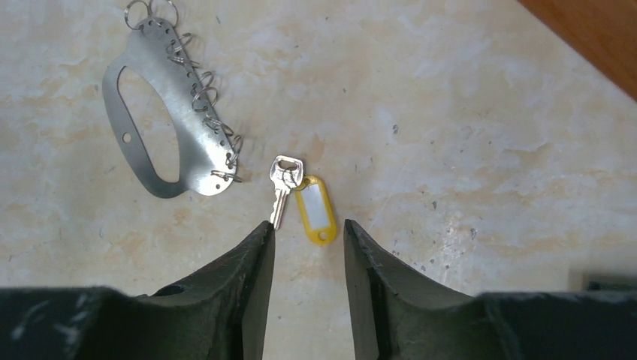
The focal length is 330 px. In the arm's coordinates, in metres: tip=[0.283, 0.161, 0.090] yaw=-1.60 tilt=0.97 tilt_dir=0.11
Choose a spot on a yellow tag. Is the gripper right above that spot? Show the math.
Yellow tag: at (312, 199)
Spot straight below the gripper: (332, 221)
Error right in the picture ≈ -0.014 m
Error up in the picture ≈ 0.016 m
Picture right, in the arm's axes = (cos(yaw), sin(yaw)) = (cos(-1.60), sin(-1.60)) = (-0.029, -1.000)
Picture up, in the arm's axes = (-sin(yaw), cos(yaw)) = (1.000, -0.029)
Move = error right * picture right + error up * picture up = -0.014 * (-0.029, -1.000) + 0.016 * (1.000, -0.029) = (0.016, 0.014) m
Target = tip + move = (0.283, 0.161) + (0.016, 0.014) = (0.299, 0.175) m
Length of the move = sqrt(0.016^2 + 0.014^2) = 0.021 m
Lined up (within 0.02 m)? 0.021 >= 0.02, so no
